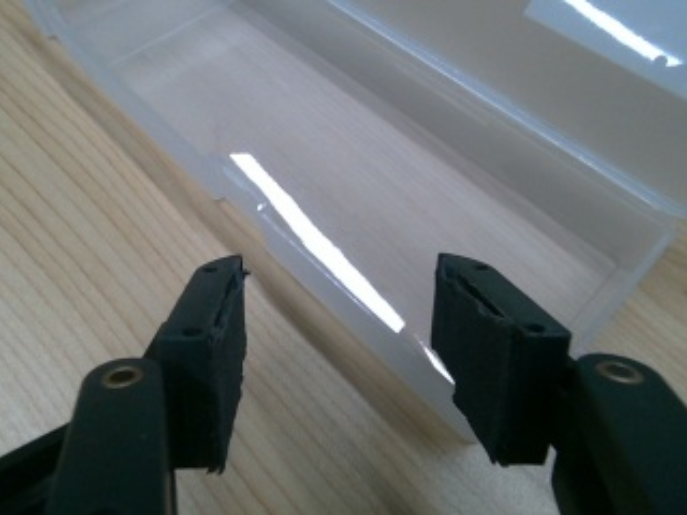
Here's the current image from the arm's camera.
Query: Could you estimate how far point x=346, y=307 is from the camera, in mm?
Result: 124
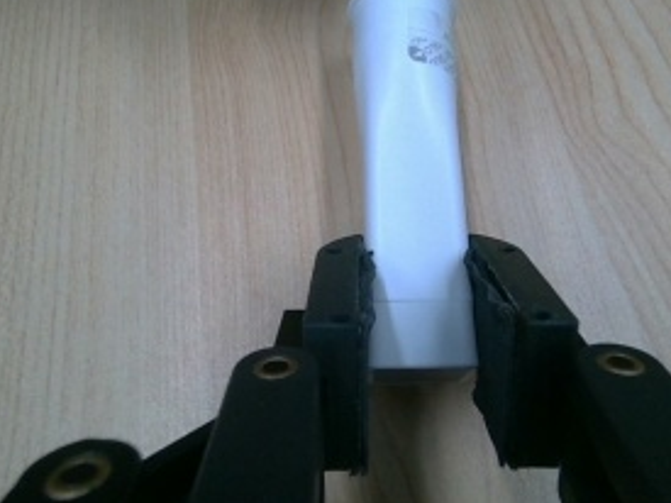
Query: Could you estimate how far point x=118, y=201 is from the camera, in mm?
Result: 124
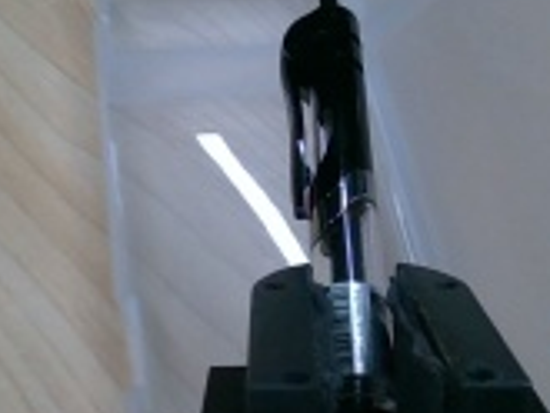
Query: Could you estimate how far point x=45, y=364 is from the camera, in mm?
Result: 172
